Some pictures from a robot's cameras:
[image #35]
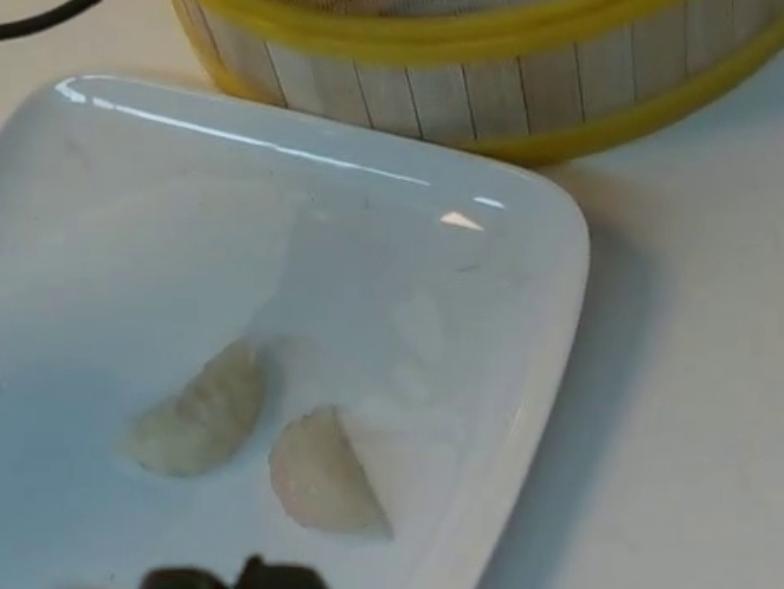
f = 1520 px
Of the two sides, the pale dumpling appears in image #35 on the left.
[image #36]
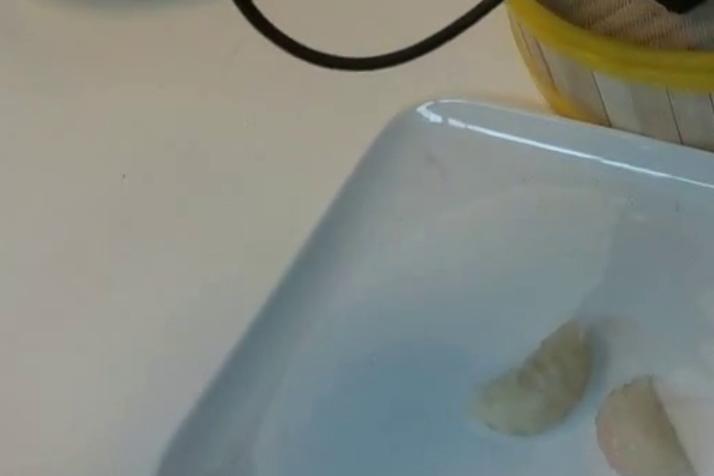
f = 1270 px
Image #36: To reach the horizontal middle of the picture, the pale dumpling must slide left.
